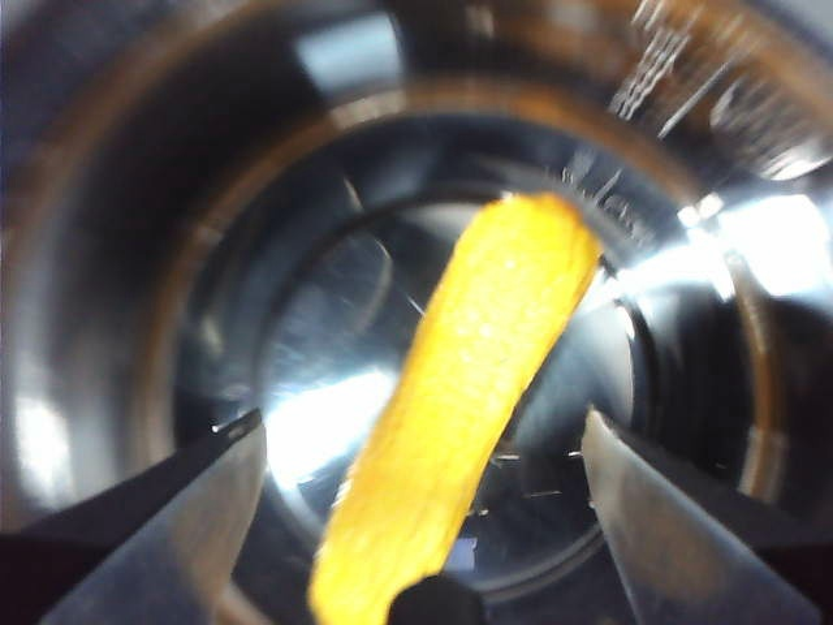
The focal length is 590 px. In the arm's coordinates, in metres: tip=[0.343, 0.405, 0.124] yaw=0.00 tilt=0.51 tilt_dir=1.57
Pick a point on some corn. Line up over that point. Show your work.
Corn: pixel (456, 405)
Spot straight below the gripper: (426, 421)
Offset right in the picture ~ 0.008 m
Offset up in the picture ~ 0.004 m
Picture right, in the arm's axes = (cos(yaw), sin(yaw)) = (cos(0.00), sin(0.00)) = (1.000, 0.000)
Picture up, in the arm's axes = (-sin(yaw), cos(yaw)) = (0.000, 1.000)
Move = offset right * picture right + offset up * picture up = 0.008 * (1.000, 0.000) + 0.004 * (0.000, 1.000) = (0.008, 0.004) m
New position = tip + move = (0.343, 0.405) + (0.008, 0.004) = (0.351, 0.409) m
Distance to move = sqrt(0.008**2 + 0.004**2) = 0.009 m
Lined up to begin with (within 0.02 m)? 0.009 < 0.02, so yes
